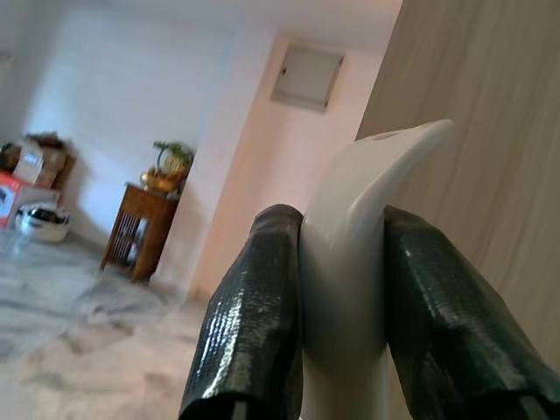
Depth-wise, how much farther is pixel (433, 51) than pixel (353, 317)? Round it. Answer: Pixel (433, 51) sits 0.75 m further back.
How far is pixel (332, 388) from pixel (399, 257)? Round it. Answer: Approximately 0.03 m.
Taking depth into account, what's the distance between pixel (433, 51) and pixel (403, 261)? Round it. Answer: 0.91 m or so.
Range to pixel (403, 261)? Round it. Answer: Looks like 0.06 m.
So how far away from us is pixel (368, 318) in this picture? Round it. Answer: 0.07 m or so.
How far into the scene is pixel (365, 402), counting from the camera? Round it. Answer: Roughly 0.07 m from the viewpoint.
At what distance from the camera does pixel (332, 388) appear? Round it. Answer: Close to 0.07 m.
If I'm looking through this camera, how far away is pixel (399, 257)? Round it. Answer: Looks like 0.07 m.
